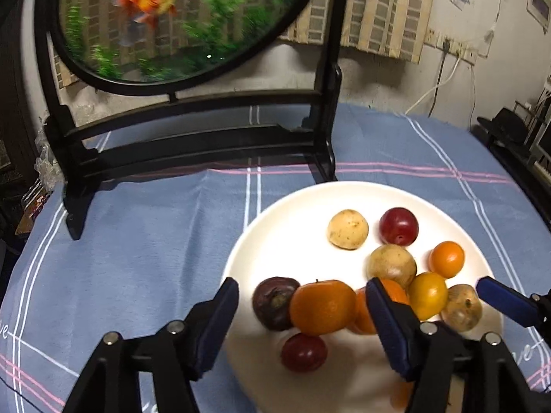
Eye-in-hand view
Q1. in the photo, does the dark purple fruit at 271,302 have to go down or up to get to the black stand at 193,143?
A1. Up

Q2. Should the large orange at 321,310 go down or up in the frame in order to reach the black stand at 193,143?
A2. Up

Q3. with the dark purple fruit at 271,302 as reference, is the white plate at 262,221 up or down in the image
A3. Up

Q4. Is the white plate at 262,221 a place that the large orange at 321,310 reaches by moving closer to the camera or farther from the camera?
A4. Farther

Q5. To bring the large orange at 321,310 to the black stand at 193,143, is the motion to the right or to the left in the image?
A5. Left

